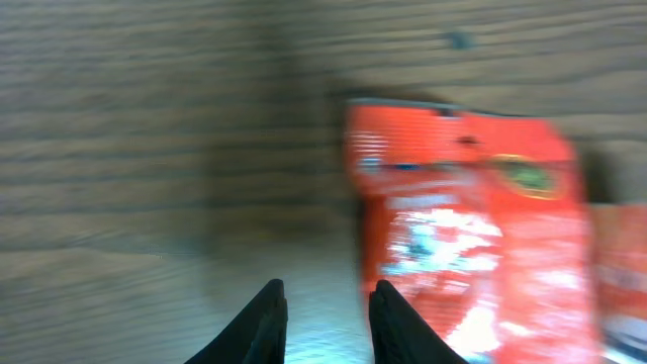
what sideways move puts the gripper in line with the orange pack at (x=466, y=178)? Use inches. 2.5 inches to the right.
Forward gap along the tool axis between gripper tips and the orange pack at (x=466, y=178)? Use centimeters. 6.0 centimeters.
